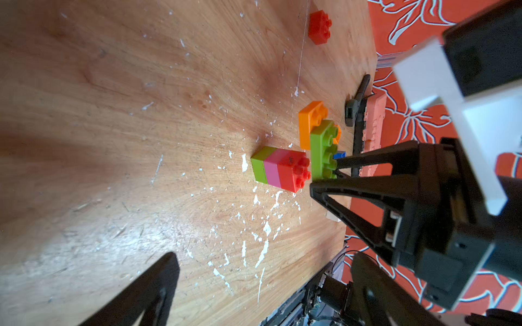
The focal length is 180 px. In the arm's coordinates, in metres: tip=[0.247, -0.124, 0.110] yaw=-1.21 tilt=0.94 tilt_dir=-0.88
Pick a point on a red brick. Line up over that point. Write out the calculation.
Red brick: pixel (319, 27)
Where the gripper would land: (173, 207)
Error right in the image ≈ 0.229 m
Error up in the image ≈ 0.193 m
Image right, in the arm's axes = (cos(yaw), sin(yaw)) = (cos(-1.21), sin(-1.21)) = (0.353, -0.936)
Image up, in the arm's axes = (-sin(yaw), cos(yaw)) = (0.936, 0.353)
Move = error right * image right + error up * image up = 0.229 * (0.353, -0.936) + 0.193 * (0.936, 0.353) = (0.261, -0.146) m
Goal = tip + move = (0.247, -0.124) + (0.261, -0.146) = (0.508, -0.270) m
Length of the move = sqrt(0.261^2 + (-0.146)^2) = 0.299 m
Lined up before moving (within 0.02 m)? 0.299 >= 0.02, so no
